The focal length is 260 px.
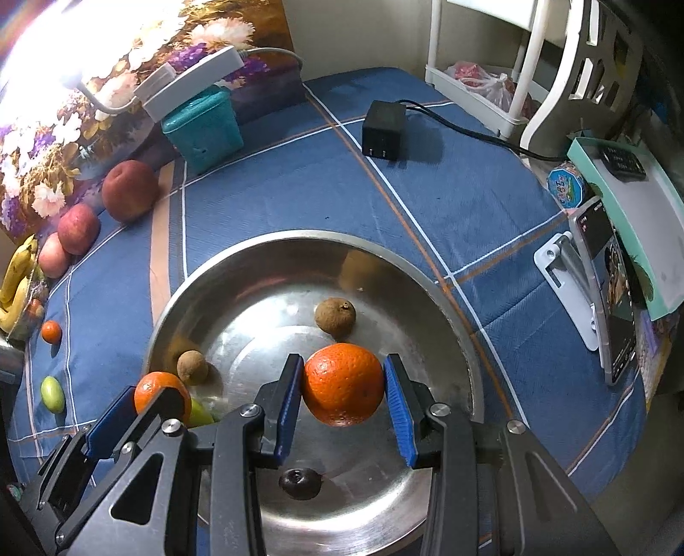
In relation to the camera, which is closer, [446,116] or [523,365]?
[523,365]

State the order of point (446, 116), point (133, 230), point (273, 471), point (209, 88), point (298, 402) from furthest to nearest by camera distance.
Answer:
1. point (446, 116)
2. point (133, 230)
3. point (209, 88)
4. point (273, 471)
5. point (298, 402)

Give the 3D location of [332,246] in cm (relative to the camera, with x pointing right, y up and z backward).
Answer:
(-0.5, 3.2, -17.5)

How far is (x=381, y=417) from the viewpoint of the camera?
0.528 feet

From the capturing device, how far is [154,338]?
0.158 metres

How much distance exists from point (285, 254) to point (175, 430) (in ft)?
0.461

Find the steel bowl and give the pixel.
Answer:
(445,295)

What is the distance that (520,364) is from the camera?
0.532 feet

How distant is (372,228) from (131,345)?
0.249 meters

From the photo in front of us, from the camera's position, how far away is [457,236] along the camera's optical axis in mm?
203

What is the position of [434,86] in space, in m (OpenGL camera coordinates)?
(0.176, 0.393, -0.355)

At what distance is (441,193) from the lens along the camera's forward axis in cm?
22.0

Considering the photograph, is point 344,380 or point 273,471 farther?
point 273,471

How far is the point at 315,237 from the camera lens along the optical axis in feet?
0.572

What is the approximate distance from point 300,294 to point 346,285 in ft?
0.114

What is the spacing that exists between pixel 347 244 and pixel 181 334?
141mm

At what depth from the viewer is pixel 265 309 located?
0.193 meters

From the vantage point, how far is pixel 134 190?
0.697 feet
